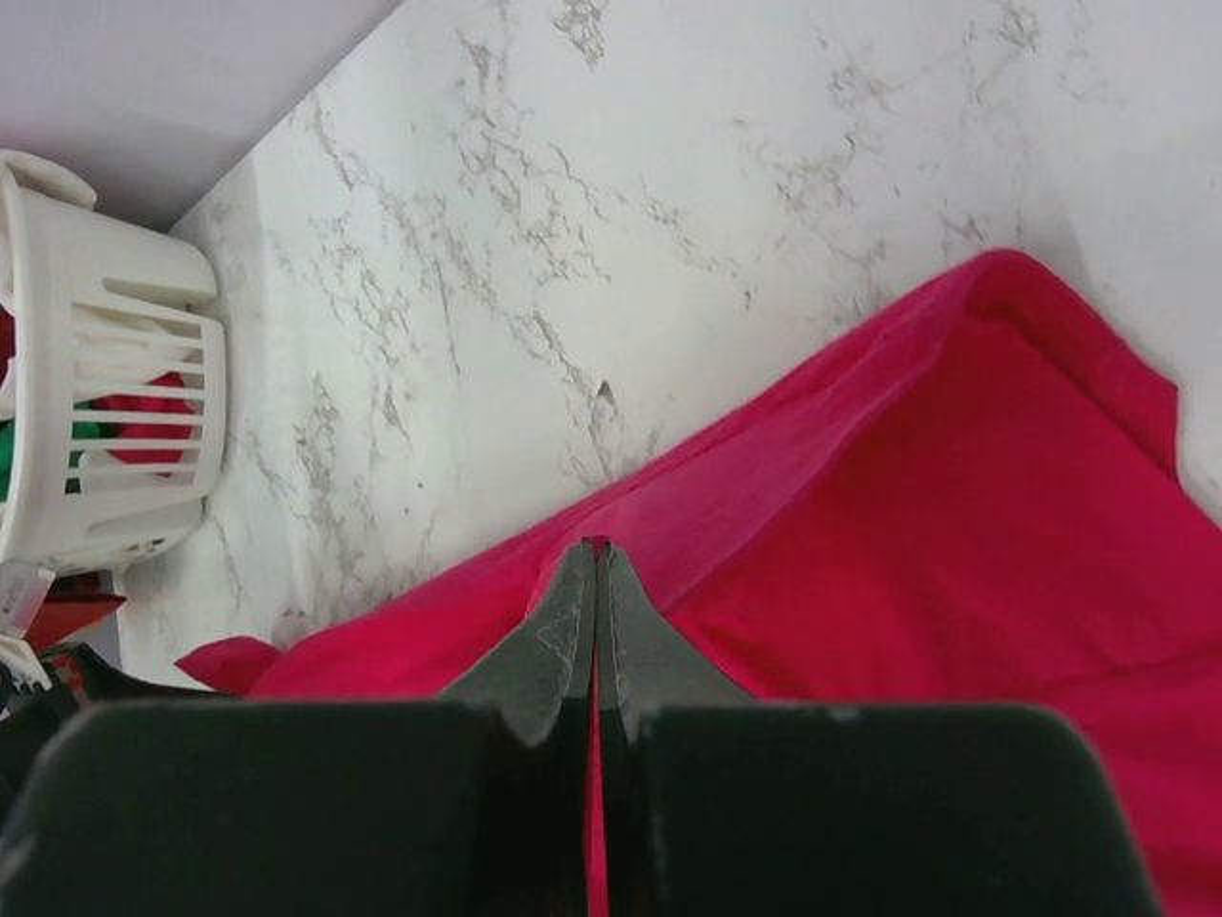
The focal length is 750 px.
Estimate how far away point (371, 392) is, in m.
0.534
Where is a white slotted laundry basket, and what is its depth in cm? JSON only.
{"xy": [104, 287], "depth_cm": 56.8}
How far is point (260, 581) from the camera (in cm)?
62.6
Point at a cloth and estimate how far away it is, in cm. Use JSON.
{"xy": [948, 514], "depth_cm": 29.6}
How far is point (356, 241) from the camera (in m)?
0.546
